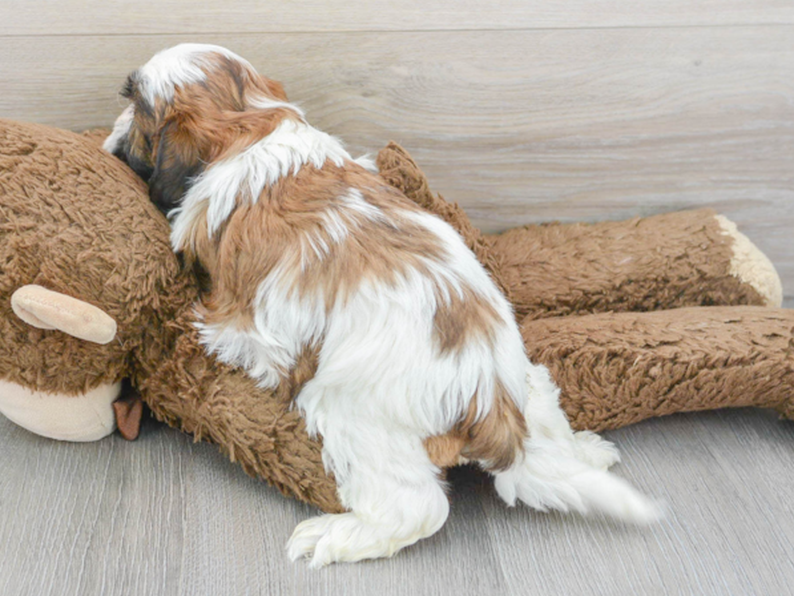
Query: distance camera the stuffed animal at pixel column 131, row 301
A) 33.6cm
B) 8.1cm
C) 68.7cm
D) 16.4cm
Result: C)
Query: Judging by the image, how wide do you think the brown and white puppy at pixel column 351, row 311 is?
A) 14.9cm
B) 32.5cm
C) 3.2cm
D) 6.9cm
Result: A)
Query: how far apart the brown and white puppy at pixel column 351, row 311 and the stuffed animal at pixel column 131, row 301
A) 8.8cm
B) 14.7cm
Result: B)
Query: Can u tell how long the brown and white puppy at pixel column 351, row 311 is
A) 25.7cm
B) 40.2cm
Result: B)
